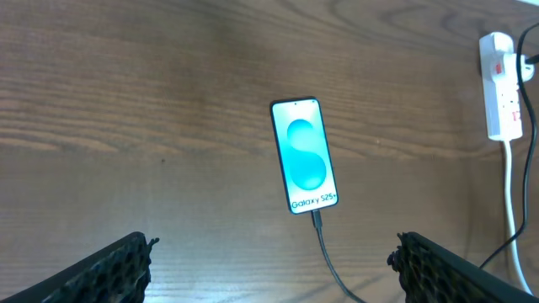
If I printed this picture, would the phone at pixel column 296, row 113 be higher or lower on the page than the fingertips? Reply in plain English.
In the picture, the phone at pixel column 296, row 113 appears higher than the fingertips.

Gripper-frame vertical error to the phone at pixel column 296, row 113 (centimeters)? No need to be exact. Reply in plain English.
The up/down offset of the phone at pixel column 296, row 113 from the tool axis, in the gripper's frame, is 5 centimeters down.

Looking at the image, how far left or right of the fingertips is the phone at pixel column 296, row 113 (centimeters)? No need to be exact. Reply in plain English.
The lateral shift required before the jaws line up with the phone at pixel column 296, row 113 is 4 centimeters to the right.

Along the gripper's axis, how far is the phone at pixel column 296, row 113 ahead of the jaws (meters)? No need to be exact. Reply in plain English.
In the pointing direction, the distance still to close between the jaws and the phone at pixel column 296, row 113 is 0.30 meters.

